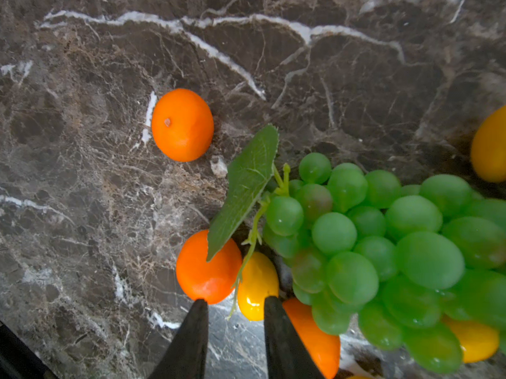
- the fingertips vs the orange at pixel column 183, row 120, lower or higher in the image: lower
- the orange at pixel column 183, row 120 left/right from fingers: left: 3 cm
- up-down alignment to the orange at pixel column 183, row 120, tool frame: up: 6 cm
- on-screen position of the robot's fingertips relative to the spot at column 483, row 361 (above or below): above
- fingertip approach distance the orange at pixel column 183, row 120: 7 cm
